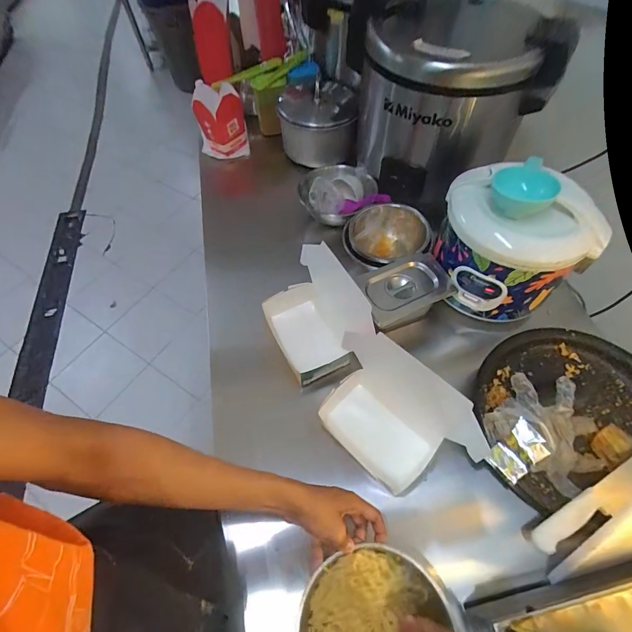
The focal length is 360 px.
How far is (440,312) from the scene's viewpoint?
2.526 ft

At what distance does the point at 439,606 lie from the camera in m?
0.47

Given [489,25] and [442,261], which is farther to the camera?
[489,25]

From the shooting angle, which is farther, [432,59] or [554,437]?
[432,59]

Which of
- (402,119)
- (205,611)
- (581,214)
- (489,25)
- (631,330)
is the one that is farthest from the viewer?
(489,25)

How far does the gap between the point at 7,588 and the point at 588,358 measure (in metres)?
0.83

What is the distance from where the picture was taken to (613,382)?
65.0 cm

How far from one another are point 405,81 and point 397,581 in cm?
87.3

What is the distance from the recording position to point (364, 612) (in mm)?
463

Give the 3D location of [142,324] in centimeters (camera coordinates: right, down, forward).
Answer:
(-83.2, 3.9, 172.9)

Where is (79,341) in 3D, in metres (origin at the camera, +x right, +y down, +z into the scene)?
(-1.093, 0.118, 1.665)

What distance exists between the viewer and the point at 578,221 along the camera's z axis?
23.81 inches

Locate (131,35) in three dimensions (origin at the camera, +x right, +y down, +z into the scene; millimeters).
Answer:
(-1098, -1666, 2143)

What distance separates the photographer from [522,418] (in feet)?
1.81

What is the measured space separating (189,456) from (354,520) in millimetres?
263

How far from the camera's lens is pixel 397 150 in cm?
86.3

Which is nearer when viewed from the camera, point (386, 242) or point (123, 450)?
point (123, 450)

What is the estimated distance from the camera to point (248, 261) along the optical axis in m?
1.60

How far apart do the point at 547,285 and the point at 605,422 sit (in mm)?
258

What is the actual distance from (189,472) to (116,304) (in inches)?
63.17

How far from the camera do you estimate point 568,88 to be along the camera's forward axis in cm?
73.5

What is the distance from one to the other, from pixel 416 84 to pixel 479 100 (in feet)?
0.44

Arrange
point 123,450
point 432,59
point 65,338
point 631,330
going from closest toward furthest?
point 123,450
point 432,59
point 631,330
point 65,338
